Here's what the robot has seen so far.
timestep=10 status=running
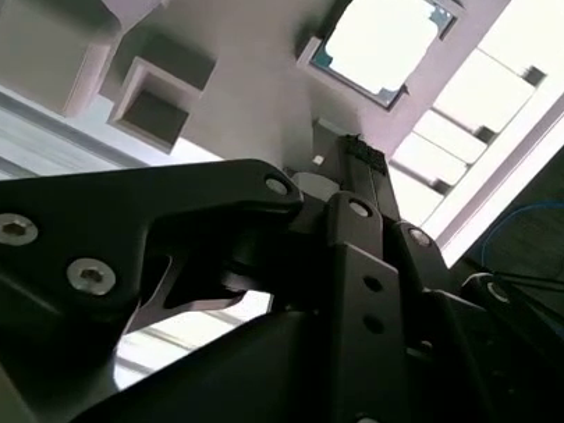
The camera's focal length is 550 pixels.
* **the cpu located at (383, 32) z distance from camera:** 10.1 in
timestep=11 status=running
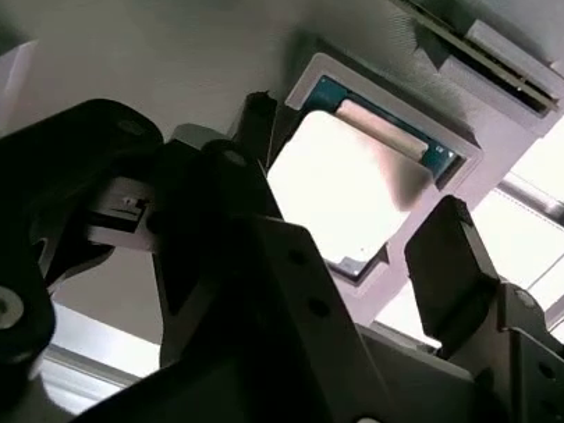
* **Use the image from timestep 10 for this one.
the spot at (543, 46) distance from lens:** 10.9 in
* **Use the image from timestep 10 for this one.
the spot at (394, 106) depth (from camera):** 11.0 in
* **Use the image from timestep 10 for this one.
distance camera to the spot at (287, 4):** 10.4 in
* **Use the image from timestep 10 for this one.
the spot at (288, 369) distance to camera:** 3.1 in
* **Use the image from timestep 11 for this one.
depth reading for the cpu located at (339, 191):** 6.4 in
